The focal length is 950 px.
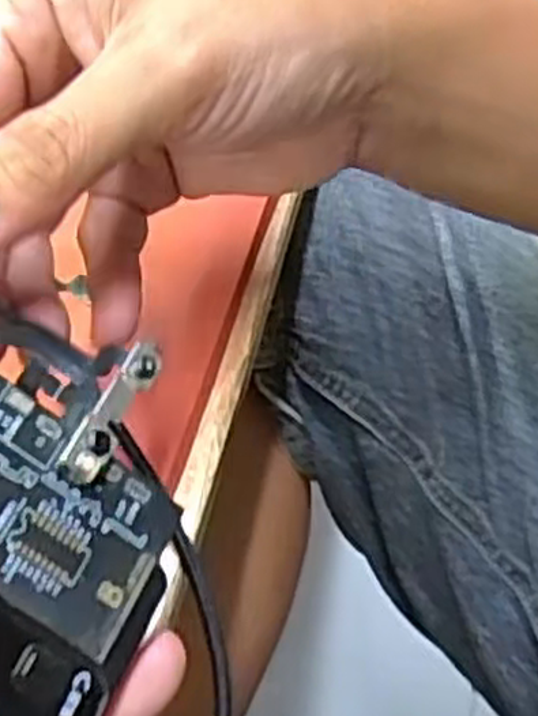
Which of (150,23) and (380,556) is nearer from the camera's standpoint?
(150,23)

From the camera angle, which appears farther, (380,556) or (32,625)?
(380,556)

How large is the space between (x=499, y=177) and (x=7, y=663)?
17.7 cm

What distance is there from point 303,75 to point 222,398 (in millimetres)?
108

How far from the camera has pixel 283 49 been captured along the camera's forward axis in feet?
0.655

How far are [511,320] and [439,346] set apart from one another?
1.39 inches

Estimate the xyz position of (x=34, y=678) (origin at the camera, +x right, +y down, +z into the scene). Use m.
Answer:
(-0.044, 0.059, 0.191)

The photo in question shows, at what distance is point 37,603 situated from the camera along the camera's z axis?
0.194 metres

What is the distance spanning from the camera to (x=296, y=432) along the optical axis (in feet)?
1.298

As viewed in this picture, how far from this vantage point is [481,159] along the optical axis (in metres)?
0.262

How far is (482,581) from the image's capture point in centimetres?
41.7

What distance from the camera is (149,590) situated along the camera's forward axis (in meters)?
0.205

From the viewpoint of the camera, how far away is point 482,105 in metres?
0.245

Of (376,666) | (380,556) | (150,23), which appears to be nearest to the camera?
(150,23)

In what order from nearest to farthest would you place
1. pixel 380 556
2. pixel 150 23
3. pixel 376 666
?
pixel 150 23, pixel 380 556, pixel 376 666

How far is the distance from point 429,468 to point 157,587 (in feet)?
0.709

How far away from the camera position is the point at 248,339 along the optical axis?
290 millimetres

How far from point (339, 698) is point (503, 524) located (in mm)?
585

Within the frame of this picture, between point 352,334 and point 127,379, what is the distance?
184 mm

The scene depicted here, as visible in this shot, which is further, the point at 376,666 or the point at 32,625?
the point at 376,666

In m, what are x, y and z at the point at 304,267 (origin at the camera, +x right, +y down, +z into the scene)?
(0.014, -0.037, 0.378)

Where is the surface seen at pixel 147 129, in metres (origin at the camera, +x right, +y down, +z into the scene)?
(-0.025, -0.048, 0.192)

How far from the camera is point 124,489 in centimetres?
20.8
